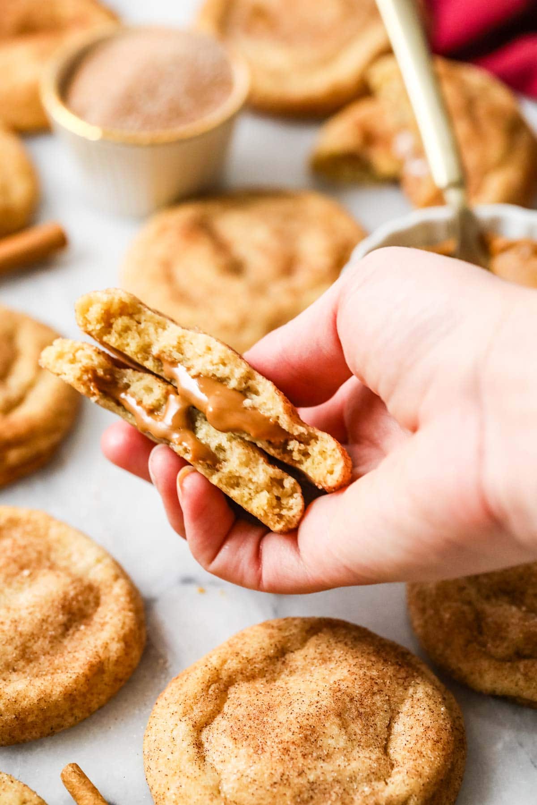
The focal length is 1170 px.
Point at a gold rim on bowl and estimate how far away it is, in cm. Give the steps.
Pixel: (134, 137)
Edge pixels: (40, 87), (245, 101)
Span in pixels = sqrt((245 - 40)^2 + (101 - 87)^2) = 205 px
Actual span ≈ 7.7 cm
Distance = focal length * actual span / span in pixels = 1170 * 7.7 / 205 = 43.9 cm
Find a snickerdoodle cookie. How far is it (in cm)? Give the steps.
Pixel: (306, 724)
Edge pixels: (149, 724), (460, 721)
Span in pixels = sqrt((460 - 149)^2 + (724 - 721)^2) = 311 px
Actual span ≈ 8.4 cm
Distance = focal length * actual span / span in pixels = 1170 * 8.4 / 311 = 31.6 cm
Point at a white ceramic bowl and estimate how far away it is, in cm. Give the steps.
Pixel: (142, 153)
Edge pixels: (48, 114), (223, 164)
Span in pixels = sqrt((223 - 48)^2 + (164 - 114)^2) = 182 px
Actual span ≈ 6.9 cm
Distance = focal length * actual span / span in pixels = 1170 * 6.9 / 182 = 44.4 cm
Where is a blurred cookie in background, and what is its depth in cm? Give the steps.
Pixel: (240, 260)
Edge pixels: (121, 284), (363, 236)
Span in pixels = sqrt((363 - 121)^2 + (284 - 236)^2) = 247 px
Actual span ≈ 9.1 cm
Distance = focal length * actual span / span in pixels = 1170 * 9.1 / 247 = 43.1 cm
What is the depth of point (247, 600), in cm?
35.7
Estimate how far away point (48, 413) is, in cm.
38.5
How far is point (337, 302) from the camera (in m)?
0.320
